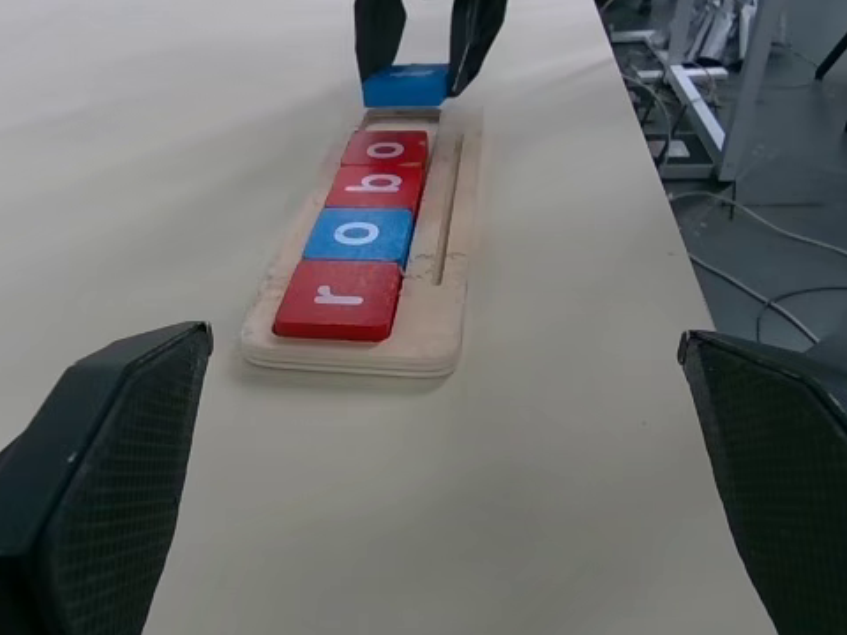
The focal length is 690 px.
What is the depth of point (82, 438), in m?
0.064
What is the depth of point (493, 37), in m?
0.281
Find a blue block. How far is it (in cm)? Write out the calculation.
Location: (348, 233)
Edge pixels: (312, 231), (409, 238)
Span in pixels = √((409 − 312)² + (238 − 231)²) = 97 px
Actual span ≈ 3.0 cm
Depth = focal length × actual span ÷ span in pixels = 690 × 3.0 ÷ 97 = 21.3 cm
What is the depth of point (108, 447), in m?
0.066
